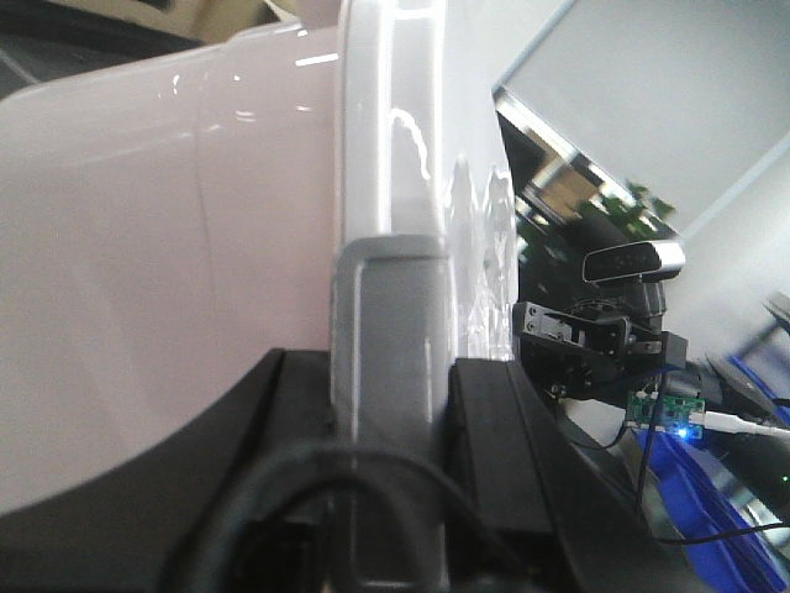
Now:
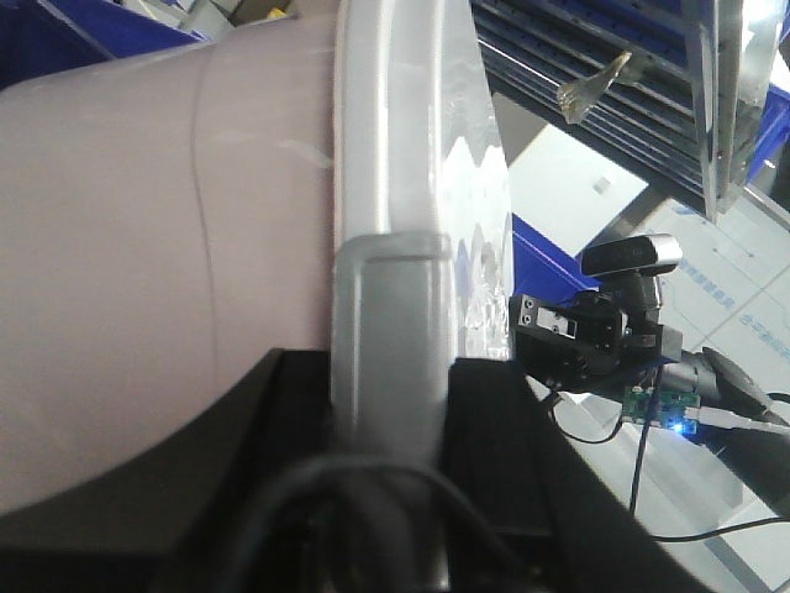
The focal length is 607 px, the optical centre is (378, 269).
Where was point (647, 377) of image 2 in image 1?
[651, 382]
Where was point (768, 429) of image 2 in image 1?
[773, 433]
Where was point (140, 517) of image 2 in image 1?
on the gripper
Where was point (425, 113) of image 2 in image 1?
[425, 114]
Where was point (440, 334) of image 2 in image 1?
[439, 335]
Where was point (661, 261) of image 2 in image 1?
[664, 267]
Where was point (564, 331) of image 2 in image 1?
[568, 338]
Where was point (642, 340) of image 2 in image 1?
[647, 347]
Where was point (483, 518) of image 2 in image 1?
[483, 518]
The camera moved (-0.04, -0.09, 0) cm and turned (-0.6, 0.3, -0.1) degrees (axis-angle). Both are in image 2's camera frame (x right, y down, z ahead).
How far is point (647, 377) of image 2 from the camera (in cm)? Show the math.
Same point in image 1: (651, 382)
Lens distortion: small
Without the rotation = (651, 382) rotated by (0.6, -0.3, 0.1) degrees = (646, 376)
Shift in x = 646 - 647 = -1 px, too small to triangulate
Depth ≈ 44.3 cm
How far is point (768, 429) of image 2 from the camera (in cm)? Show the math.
Same point in image 1: (773, 433)
Lens distortion: small
Without the rotation = (773, 433) rotated by (0.6, -0.3, 0.1) degrees = (767, 426)
Shift in y = 426 - 429 = -3 px, too small to triangulate
Depth ≈ 48.3 cm
